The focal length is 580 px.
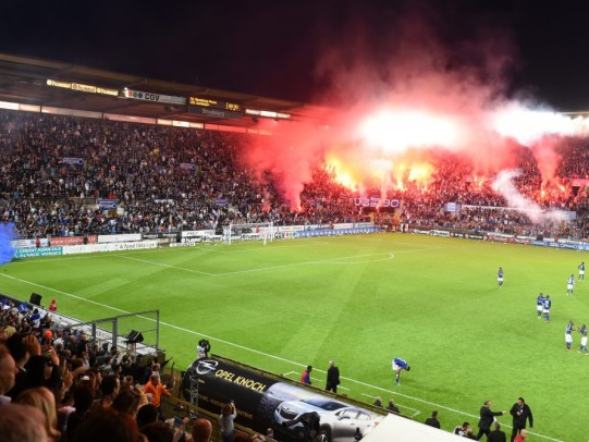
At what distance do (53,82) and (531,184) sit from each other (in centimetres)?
4744

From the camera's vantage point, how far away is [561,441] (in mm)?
12620

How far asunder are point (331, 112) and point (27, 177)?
28472 millimetres

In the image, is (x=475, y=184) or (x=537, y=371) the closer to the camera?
(x=537, y=371)

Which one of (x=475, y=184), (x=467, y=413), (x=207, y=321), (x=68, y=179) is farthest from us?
(x=475, y=184)

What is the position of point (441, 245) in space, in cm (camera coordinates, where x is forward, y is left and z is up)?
(5081, -1294, -216)

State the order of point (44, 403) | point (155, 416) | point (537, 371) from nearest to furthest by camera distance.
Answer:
point (44, 403), point (155, 416), point (537, 371)

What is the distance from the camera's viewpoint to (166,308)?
2377 cm

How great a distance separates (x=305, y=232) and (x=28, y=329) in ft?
141

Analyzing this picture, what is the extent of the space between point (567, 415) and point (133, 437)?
1394cm

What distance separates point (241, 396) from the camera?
458 inches

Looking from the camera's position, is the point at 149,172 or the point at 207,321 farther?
the point at 149,172

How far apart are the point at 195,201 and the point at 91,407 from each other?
48320 millimetres

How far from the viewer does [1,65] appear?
118 ft

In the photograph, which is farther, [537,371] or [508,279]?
[508,279]

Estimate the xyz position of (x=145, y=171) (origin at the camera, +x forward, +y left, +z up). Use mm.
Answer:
(52125, 13241, 4403)

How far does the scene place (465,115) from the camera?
56413 mm

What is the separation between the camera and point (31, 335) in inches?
220

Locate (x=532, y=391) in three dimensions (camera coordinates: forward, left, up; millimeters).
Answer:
(15456, -6417, -4586)

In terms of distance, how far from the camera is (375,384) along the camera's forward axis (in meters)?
15.8

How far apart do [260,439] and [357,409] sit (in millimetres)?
3240

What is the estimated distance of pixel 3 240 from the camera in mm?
34386

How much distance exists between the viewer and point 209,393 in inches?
479
